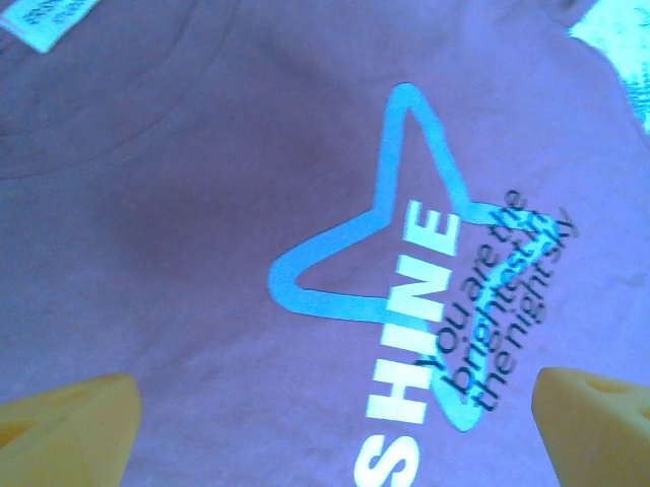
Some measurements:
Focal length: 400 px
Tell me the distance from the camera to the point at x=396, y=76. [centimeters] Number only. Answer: 21.3
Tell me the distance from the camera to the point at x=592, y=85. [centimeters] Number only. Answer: 28.1
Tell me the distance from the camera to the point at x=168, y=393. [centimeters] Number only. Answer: 15.5
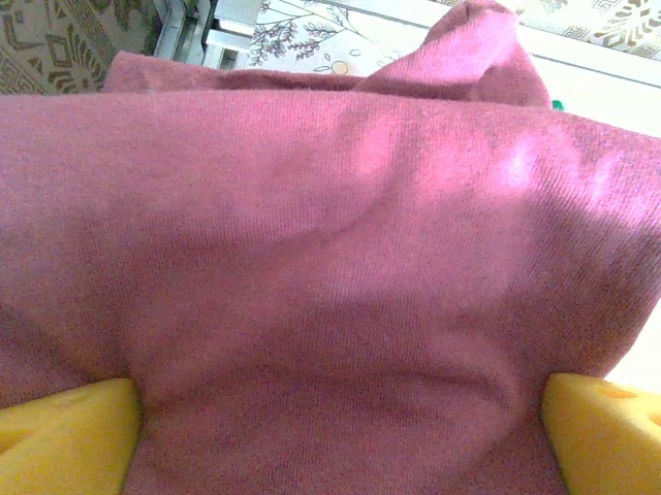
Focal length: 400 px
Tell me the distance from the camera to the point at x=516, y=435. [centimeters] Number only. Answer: 8.7
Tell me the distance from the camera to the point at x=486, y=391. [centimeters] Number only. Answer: 8.2
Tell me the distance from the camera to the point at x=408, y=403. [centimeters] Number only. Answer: 8.1
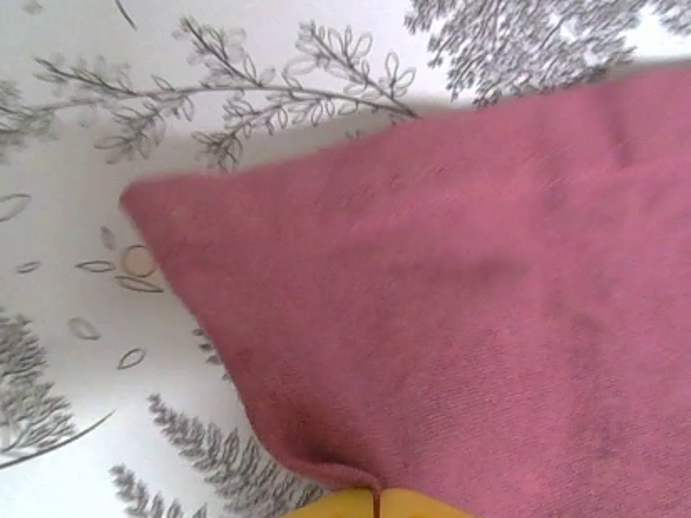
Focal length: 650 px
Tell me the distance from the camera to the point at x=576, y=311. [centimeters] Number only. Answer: 14.1
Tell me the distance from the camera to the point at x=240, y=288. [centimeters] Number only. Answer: 14.1
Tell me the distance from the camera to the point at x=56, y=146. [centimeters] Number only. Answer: 14.6
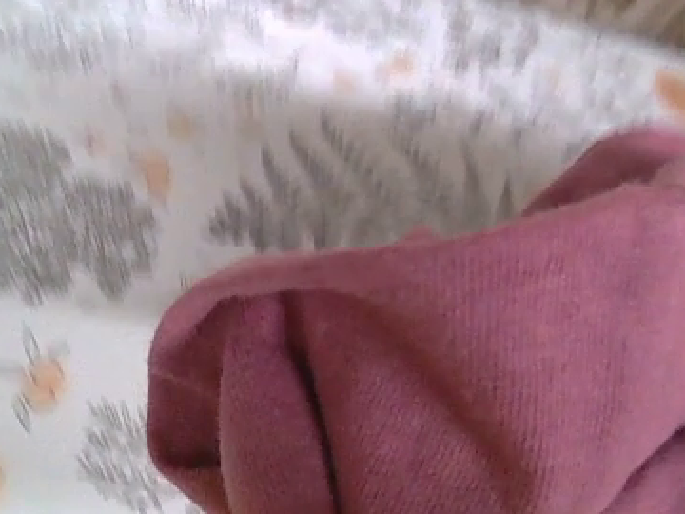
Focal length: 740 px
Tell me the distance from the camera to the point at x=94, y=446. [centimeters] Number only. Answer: 22.6
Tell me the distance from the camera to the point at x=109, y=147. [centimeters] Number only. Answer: 28.7
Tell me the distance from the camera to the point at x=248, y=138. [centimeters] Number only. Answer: 31.7
